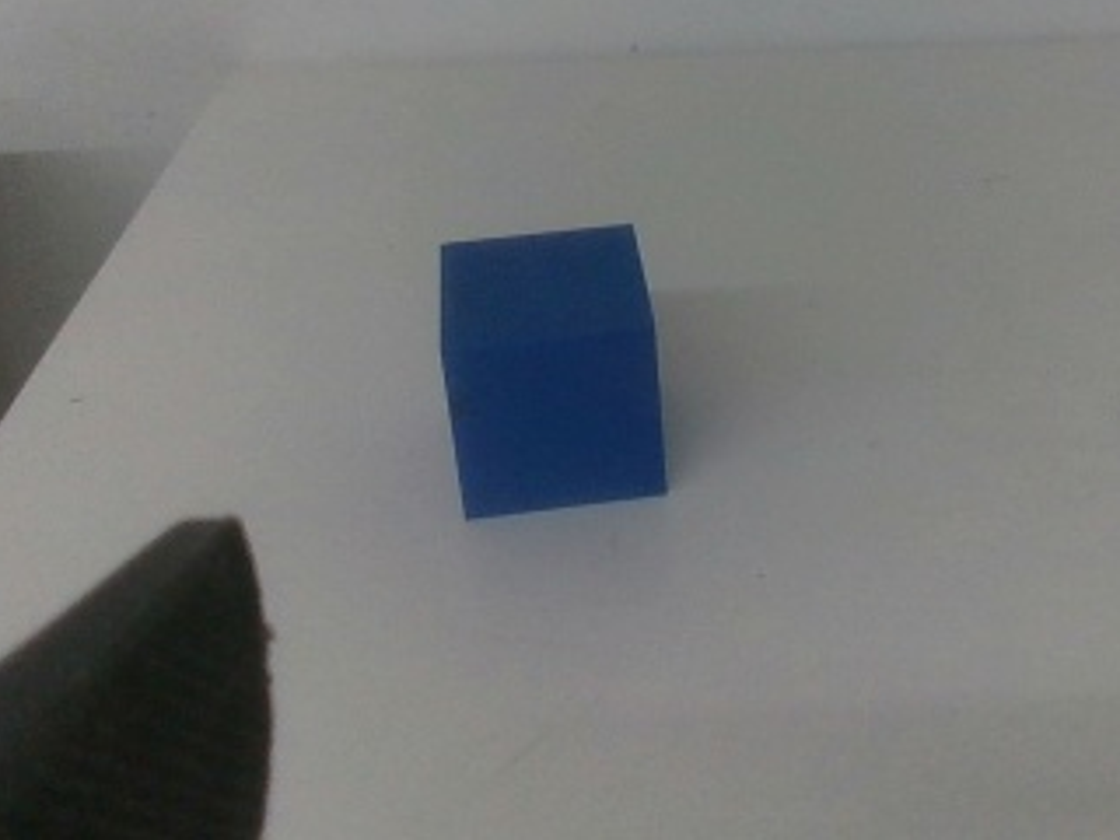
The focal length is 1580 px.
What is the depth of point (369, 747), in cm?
32.1
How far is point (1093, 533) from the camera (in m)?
0.369
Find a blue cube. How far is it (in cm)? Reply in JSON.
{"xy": [551, 376], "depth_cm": 36.2}
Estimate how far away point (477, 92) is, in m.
0.625
